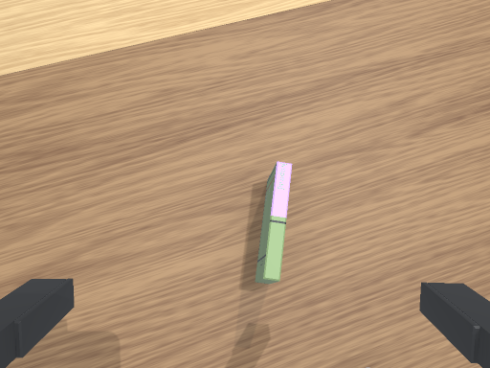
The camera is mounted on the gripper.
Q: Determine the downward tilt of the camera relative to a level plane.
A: around 73°
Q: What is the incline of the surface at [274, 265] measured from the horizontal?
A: around 0°
